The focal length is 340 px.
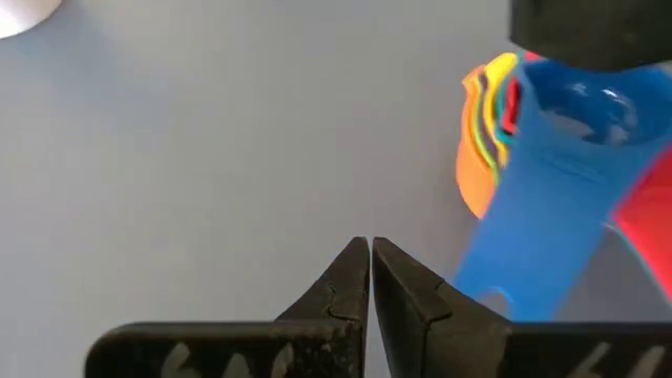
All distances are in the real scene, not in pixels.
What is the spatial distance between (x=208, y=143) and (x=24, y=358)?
6.20 inches

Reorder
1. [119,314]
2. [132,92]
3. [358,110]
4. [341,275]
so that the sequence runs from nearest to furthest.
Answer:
1. [341,275]
2. [119,314]
3. [358,110]
4. [132,92]

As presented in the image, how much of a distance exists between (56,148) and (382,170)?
0.249 meters

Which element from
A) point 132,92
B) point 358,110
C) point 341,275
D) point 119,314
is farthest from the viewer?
point 132,92

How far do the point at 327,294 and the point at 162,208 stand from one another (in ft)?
0.616

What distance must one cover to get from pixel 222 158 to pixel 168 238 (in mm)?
62

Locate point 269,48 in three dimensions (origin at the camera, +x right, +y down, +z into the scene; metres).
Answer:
(-0.056, -0.116, 0.274)

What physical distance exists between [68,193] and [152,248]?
8.8 centimetres

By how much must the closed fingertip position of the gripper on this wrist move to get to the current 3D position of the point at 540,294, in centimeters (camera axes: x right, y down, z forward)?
(6.9, 2.1, 2.3)

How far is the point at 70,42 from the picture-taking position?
0.320 m

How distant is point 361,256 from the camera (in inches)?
3.47

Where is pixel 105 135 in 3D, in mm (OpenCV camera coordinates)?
(-177, -43, 256)

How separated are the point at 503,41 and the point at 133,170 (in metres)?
0.277

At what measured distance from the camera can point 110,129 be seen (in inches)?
10.18

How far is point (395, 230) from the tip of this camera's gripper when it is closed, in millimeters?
81

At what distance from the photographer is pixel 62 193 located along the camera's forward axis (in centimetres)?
23.6

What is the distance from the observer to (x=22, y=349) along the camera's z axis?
18.7 cm

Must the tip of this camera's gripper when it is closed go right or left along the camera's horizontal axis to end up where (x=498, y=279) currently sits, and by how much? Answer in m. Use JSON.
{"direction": "right", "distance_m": 0.054}

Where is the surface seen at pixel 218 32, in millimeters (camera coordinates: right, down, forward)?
(-104, -140, 294)

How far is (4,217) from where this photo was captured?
0.767 feet

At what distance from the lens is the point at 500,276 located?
0.137 metres

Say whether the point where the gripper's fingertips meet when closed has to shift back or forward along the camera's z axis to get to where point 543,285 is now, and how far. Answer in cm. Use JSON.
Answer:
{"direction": "forward", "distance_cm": 2.2}

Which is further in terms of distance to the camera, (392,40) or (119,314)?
(392,40)

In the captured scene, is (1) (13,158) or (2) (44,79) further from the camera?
(2) (44,79)

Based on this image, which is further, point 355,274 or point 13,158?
point 13,158

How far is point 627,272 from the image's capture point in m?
0.156

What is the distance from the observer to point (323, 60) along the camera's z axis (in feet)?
0.848
